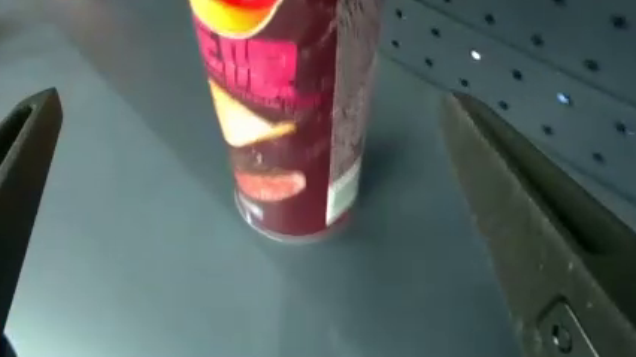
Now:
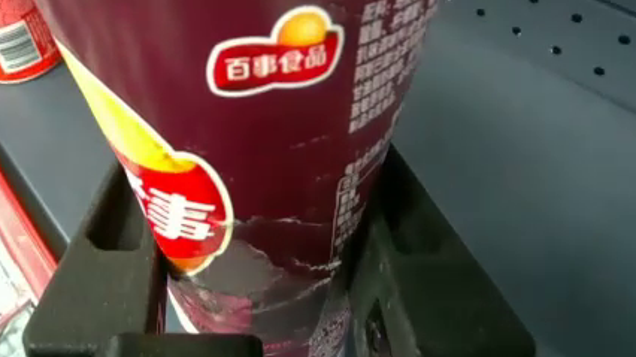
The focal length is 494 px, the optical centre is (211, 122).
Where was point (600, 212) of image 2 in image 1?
hidden
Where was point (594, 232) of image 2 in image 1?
hidden
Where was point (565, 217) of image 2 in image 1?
hidden
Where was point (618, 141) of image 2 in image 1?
[399, 103]
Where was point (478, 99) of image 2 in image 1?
hidden
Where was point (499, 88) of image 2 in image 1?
hidden
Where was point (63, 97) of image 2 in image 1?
out of view
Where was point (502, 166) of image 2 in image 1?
hidden
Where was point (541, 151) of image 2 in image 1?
hidden
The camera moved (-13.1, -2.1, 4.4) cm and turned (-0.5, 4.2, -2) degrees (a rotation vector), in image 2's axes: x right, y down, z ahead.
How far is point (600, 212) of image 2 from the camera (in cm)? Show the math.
In image 1: hidden, so can't triangulate
Depth ≈ 24.7 cm
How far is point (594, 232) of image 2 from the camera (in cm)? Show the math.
In image 1: hidden, so can't triangulate
Depth ≈ 24.0 cm
